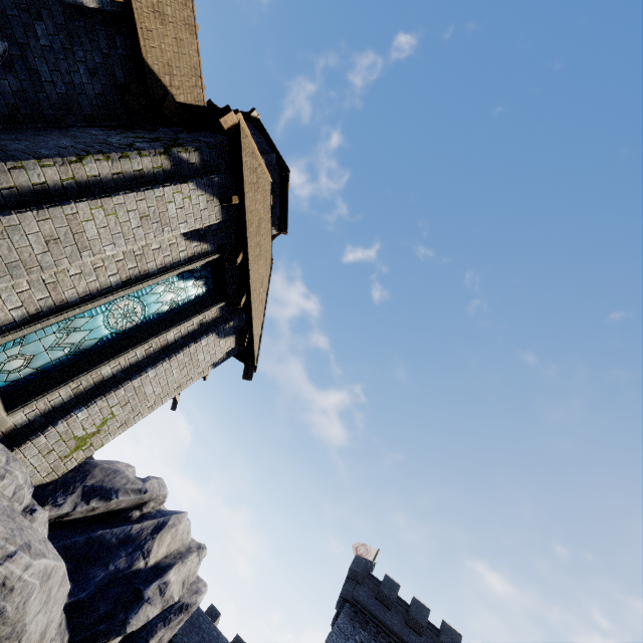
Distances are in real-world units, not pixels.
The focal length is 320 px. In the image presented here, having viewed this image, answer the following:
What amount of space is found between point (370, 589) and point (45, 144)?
33.8m

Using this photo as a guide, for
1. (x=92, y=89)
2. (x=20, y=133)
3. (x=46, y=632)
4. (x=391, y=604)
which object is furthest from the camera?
(x=391, y=604)

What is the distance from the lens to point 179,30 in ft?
28.7

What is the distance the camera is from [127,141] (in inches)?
240

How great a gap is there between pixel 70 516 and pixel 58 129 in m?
8.16

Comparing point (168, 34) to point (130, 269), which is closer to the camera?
point (130, 269)

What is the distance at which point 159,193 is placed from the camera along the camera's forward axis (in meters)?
6.00

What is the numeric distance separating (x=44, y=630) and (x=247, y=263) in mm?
7155

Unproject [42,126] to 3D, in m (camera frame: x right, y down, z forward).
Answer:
(-5.78, -4.05, 6.66)

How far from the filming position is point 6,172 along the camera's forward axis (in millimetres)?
4379

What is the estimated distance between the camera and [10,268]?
466cm

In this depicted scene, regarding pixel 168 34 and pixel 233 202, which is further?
pixel 168 34

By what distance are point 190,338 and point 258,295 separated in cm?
260

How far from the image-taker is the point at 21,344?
548 cm

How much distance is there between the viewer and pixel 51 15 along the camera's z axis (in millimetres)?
6188

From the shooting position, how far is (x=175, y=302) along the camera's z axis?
7746 mm

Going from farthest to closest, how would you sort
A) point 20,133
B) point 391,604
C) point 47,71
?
point 391,604, point 47,71, point 20,133

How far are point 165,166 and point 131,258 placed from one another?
1881 millimetres

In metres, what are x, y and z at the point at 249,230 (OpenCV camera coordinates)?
(-1.83, -2.32, 8.20)

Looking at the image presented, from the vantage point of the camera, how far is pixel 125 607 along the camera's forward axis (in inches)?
260

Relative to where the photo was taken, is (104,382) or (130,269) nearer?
(130,269)

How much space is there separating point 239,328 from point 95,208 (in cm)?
489

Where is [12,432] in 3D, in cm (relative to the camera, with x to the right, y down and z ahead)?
(-552, 198, 574)
